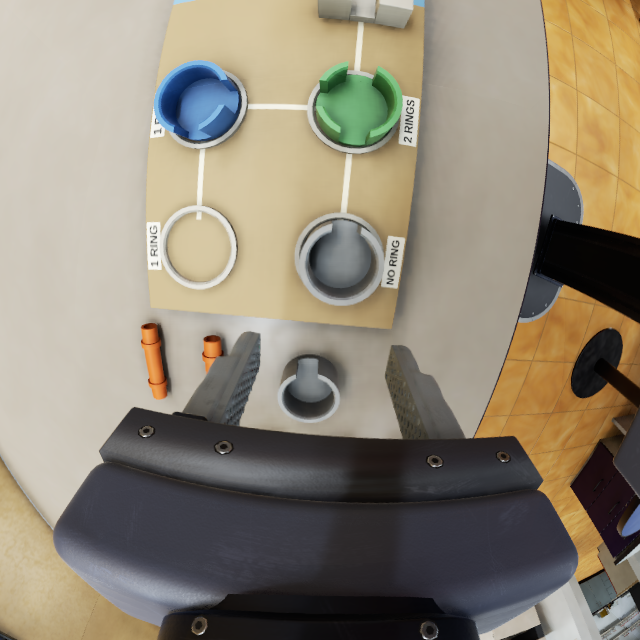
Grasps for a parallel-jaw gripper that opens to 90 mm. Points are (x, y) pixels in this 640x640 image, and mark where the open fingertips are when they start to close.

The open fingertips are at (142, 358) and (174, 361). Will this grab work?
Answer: Yes

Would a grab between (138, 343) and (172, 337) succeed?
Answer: Yes

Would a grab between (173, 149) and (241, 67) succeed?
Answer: Yes

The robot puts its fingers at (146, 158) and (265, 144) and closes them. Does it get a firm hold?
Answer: No

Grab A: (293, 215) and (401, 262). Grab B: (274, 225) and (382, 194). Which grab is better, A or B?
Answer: A

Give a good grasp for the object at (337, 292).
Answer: [[286, 267], [392, 240]]

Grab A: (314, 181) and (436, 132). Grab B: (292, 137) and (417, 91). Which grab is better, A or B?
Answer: B

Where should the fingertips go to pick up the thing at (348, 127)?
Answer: [[299, 98], [408, 130]]

